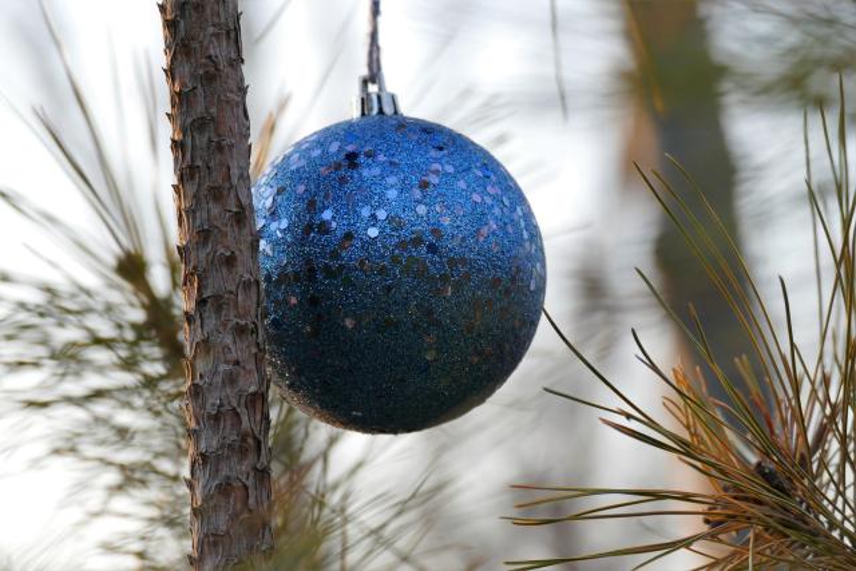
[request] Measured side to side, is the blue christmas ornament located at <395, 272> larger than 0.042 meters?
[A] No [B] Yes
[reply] B
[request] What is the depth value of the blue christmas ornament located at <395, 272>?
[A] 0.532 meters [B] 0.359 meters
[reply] B
